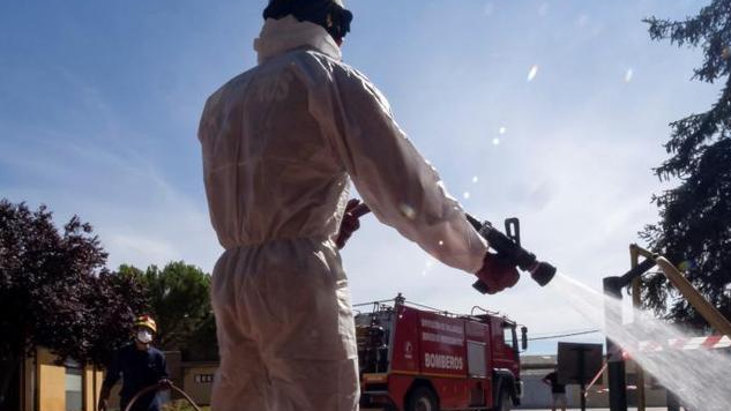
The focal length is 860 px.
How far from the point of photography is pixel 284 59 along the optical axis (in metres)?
2.30

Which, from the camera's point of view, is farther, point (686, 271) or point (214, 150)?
point (686, 271)

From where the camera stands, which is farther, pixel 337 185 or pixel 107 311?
pixel 107 311

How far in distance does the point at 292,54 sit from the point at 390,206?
1.62ft

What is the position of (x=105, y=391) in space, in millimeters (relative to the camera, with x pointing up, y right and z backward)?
(-1735, -2419, -8070)

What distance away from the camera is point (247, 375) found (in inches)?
90.4

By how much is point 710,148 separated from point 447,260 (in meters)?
14.7

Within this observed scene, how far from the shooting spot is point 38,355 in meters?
21.0

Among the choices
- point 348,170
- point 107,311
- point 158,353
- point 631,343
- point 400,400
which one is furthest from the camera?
point 107,311

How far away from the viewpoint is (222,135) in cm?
237

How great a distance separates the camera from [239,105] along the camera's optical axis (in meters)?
2.34

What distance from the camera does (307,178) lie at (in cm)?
224

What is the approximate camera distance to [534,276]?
241 centimetres

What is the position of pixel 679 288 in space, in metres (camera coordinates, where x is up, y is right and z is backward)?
(-0.38, 1.45, -4.01)

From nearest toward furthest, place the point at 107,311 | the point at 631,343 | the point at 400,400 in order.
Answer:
1. the point at 631,343
2. the point at 400,400
3. the point at 107,311

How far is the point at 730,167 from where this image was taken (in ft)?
50.4

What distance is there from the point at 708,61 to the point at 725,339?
13041mm

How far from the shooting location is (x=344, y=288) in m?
2.26

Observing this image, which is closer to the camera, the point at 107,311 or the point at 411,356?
the point at 411,356

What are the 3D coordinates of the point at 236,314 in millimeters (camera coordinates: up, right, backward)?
(-285, -338, -2262)

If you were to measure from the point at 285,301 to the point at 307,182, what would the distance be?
1.07 feet

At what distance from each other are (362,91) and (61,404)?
2180 centimetres

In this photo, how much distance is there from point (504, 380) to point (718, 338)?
1510 cm
